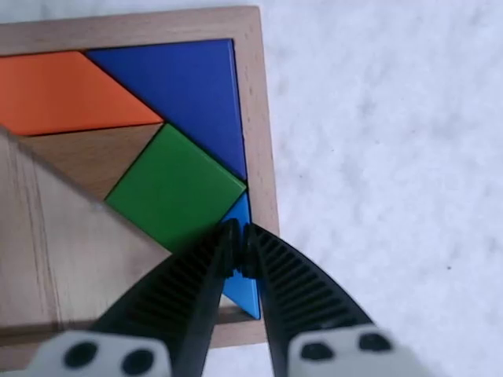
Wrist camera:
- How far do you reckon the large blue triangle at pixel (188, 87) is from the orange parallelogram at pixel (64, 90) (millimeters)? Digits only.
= 41
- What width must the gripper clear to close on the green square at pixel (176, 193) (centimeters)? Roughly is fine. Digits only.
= 3
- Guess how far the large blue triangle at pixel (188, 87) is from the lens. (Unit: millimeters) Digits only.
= 125
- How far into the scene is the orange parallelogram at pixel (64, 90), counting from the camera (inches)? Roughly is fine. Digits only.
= 5
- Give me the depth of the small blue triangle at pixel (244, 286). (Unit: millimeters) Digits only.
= 136
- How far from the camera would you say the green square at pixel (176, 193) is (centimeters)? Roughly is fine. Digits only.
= 13
